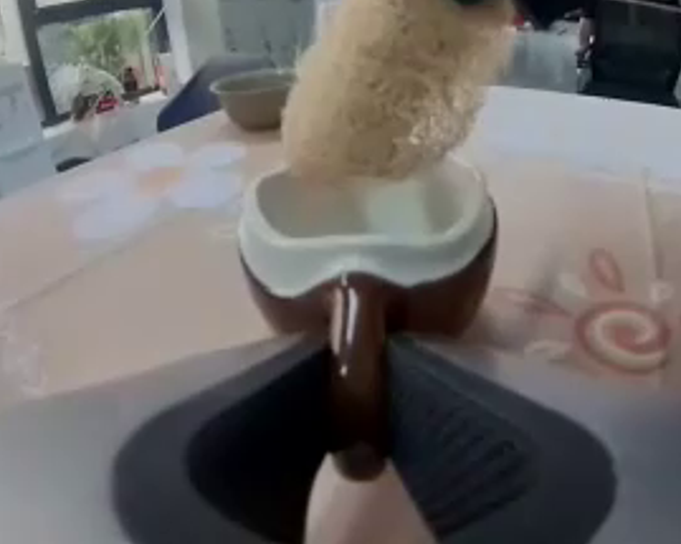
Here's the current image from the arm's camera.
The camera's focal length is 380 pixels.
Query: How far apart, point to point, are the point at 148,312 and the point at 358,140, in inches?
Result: 5.7 in
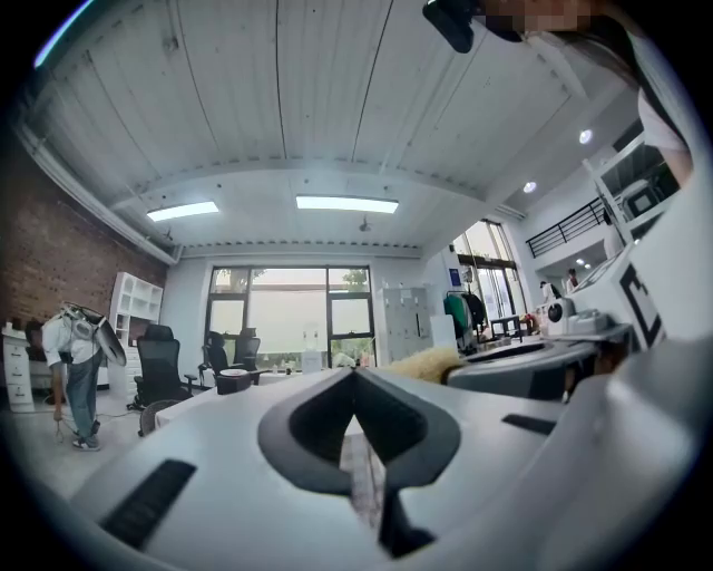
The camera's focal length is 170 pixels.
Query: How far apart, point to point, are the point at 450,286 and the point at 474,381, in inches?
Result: 161.5 in
